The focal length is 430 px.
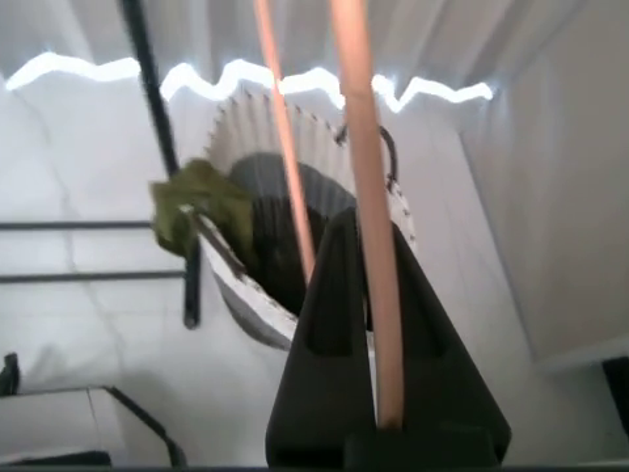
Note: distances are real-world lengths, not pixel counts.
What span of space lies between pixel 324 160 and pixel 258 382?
56.6 centimetres

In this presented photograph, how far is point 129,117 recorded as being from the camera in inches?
49.83

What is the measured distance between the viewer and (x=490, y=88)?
1469 mm

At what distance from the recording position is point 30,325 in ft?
3.298

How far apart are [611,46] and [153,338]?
4.245ft

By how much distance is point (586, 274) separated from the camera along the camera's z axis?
1.007 m

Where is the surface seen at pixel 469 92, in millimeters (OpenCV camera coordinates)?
(561, -517, 1502)

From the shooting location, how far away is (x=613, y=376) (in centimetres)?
116.9

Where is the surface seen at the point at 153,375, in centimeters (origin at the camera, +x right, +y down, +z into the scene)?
(-38.3, 33.5, 101.5)

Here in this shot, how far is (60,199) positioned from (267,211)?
0.563 metres

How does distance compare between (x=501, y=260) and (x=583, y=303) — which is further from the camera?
(x=501, y=260)

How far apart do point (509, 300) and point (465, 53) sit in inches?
31.64

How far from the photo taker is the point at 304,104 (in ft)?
4.680

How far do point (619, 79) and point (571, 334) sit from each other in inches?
24.47

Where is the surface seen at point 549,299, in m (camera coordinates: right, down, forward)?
(0.634, 0.171, 1.114)

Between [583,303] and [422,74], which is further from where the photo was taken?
[422,74]

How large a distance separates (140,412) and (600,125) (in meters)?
1.177

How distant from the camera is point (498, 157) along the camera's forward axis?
4.292 feet

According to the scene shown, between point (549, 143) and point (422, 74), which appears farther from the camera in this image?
point (422, 74)

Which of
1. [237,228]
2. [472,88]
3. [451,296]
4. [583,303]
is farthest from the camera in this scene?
[472,88]

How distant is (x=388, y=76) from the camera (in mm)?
1462

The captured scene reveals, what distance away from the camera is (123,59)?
1308 mm

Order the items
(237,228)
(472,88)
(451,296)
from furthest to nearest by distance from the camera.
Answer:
(472,88) > (451,296) > (237,228)
